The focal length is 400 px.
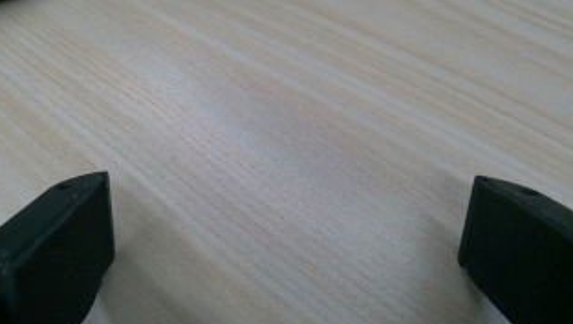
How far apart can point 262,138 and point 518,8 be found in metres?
0.110

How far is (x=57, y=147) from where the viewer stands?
111 mm

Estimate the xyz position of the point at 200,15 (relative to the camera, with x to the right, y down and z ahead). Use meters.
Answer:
(-0.031, -0.052, 0.140)

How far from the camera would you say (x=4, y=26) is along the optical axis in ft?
0.426

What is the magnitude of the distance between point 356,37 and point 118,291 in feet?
0.362

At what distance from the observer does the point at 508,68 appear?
0.140m

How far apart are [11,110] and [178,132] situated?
0.175 ft

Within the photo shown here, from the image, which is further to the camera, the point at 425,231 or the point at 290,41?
the point at 290,41

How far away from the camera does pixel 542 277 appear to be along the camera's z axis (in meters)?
0.071

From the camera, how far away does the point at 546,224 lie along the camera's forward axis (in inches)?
2.75

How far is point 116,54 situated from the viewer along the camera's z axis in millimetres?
128

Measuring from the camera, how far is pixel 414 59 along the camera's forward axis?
13.9cm

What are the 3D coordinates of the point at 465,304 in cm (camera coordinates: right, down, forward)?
(4.4, 3.6, 10.4)

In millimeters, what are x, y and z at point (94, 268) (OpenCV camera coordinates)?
(-38, 21, 74)

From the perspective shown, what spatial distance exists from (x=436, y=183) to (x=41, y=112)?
0.120m

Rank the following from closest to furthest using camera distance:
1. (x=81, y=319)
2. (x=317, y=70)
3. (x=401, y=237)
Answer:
(x=81, y=319) → (x=401, y=237) → (x=317, y=70)

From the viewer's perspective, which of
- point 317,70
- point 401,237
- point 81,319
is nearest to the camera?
point 81,319

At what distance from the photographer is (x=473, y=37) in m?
0.146

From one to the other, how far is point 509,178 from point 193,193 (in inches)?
3.60

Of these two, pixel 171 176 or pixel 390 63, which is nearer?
pixel 171 176

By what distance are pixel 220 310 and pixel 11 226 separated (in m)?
0.054

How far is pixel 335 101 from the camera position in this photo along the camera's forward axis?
12.8 cm

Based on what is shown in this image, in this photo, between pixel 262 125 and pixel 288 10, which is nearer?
pixel 262 125
